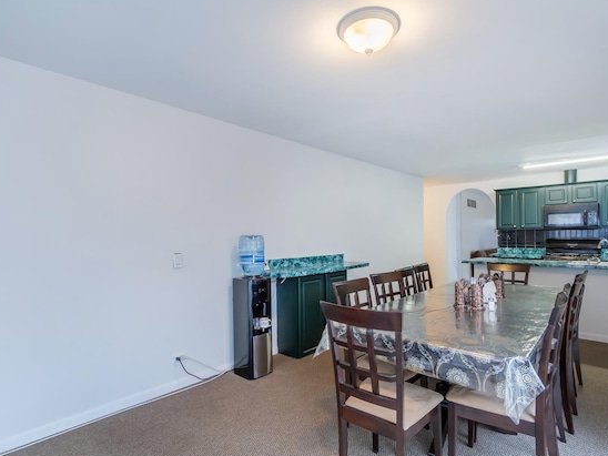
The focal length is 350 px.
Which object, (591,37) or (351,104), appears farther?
(351,104)

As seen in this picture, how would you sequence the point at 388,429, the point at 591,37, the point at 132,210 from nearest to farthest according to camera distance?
the point at 388,429 → the point at 591,37 → the point at 132,210

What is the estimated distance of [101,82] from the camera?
2.74 meters

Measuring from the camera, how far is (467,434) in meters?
2.28

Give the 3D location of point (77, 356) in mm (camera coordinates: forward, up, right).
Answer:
(2634, -930, -1634)

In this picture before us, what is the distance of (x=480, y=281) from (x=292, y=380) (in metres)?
1.88

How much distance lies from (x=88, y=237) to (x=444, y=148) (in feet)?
13.3

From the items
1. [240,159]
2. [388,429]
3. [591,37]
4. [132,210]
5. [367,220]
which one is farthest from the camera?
[367,220]

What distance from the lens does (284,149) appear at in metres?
4.21

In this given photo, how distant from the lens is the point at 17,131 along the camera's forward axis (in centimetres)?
245

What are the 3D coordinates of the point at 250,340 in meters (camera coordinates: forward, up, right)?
(3.33, -1.05, -0.50)

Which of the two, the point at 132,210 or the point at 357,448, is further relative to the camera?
the point at 132,210

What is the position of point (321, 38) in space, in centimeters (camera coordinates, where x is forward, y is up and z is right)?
(207, 111, 10)

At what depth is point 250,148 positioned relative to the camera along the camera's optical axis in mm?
3844

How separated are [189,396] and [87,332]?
965 millimetres

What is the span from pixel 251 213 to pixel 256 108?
1.11 m

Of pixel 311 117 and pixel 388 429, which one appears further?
pixel 311 117

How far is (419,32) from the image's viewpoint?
6.55 ft

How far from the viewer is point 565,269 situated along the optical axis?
14.4 feet

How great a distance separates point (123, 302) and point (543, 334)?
2.91 m

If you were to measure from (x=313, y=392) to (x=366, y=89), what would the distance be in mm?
2539

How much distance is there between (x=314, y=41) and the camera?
2.11 m

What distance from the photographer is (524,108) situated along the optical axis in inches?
123
